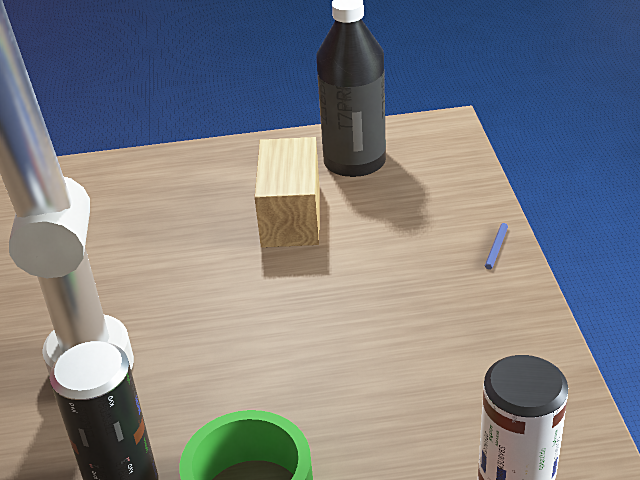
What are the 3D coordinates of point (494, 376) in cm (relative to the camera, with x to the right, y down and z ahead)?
(11.2, 8.8, 64.1)

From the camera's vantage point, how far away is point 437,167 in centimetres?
105.4

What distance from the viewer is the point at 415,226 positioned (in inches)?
38.55

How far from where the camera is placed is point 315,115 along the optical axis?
2.315 metres

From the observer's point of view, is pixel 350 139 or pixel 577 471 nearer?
pixel 577 471

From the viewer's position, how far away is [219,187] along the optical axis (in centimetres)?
104.9

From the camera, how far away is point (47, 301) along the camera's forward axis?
30.94 inches

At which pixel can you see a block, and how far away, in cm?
(287, 192), 93.1 cm

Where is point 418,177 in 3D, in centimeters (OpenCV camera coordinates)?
(10.3, -6.5, 104.2)

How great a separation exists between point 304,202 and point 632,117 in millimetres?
1499

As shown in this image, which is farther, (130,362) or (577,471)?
(130,362)

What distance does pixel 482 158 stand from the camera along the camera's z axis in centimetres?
106.2

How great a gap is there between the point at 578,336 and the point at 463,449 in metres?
0.160

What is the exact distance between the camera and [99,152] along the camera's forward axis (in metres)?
1.115

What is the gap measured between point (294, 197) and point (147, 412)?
0.800 feet

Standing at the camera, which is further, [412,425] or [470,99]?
[470,99]

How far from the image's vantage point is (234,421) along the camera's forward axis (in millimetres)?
738

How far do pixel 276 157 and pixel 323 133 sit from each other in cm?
8.4
